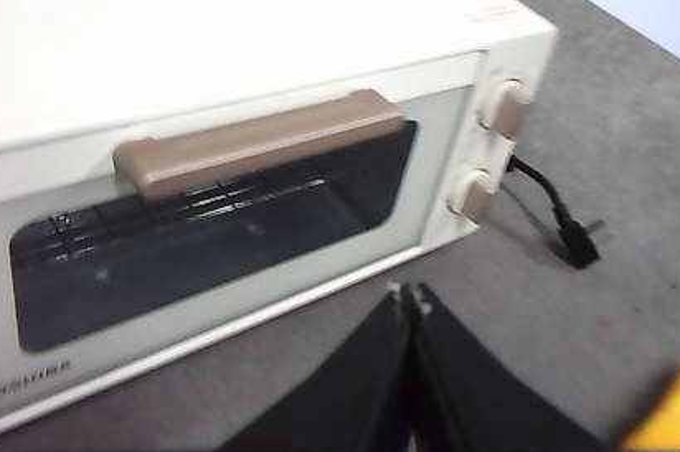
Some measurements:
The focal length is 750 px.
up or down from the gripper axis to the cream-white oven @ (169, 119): Down.
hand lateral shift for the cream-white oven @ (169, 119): Left by 10.3 centimeters.
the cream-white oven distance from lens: 31.6 centimeters.
